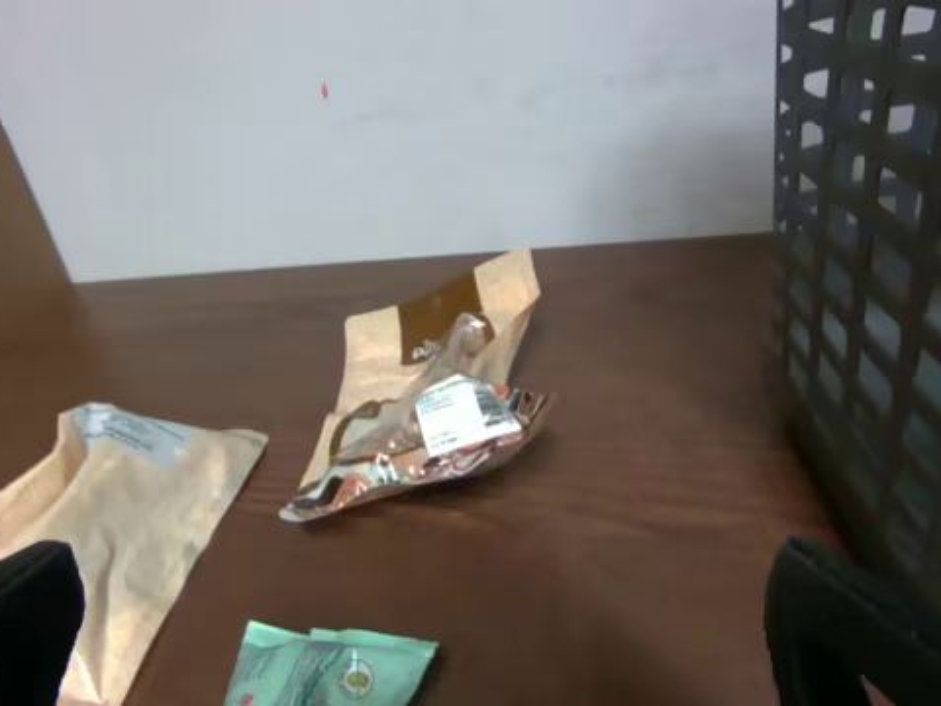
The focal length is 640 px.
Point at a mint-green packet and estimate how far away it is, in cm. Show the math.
Pixel: (328, 667)
Opposite edges: (238, 663), (428, 663)
Size in pixels = 428 − 238 = 190 px
True size ≈ 7.5 cm
Depth = focal length × true size ÷ size in pixels = 640 × 7.5 ÷ 190 = 25.3 cm
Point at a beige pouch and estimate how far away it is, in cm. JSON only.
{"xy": [128, 493], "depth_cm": 34.8}
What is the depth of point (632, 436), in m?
0.366
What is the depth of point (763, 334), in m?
0.428
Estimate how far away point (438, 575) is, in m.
0.307
